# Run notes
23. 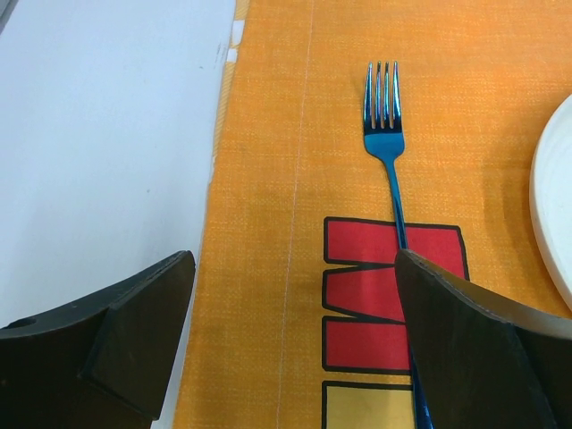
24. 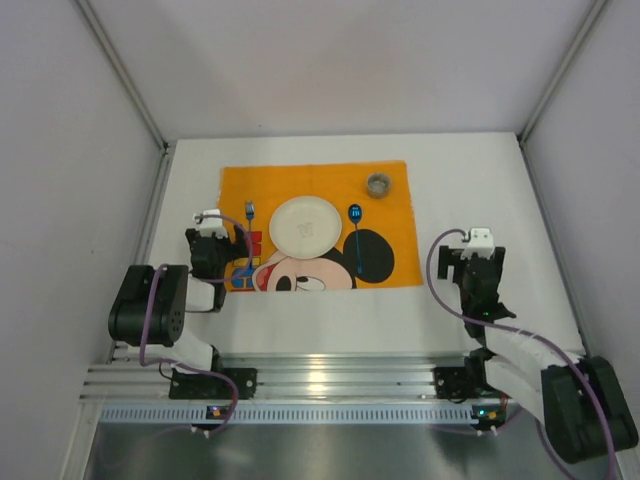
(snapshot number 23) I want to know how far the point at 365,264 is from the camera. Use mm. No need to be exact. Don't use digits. One hundred eighty-two millimetres
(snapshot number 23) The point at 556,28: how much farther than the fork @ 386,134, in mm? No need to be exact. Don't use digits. Thirty-four millimetres
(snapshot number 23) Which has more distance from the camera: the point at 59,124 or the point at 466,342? The point at 59,124
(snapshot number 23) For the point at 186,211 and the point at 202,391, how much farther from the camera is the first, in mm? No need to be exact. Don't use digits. Thirty-five millimetres
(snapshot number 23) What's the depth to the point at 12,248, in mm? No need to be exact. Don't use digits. One hundred eighty-seven millimetres
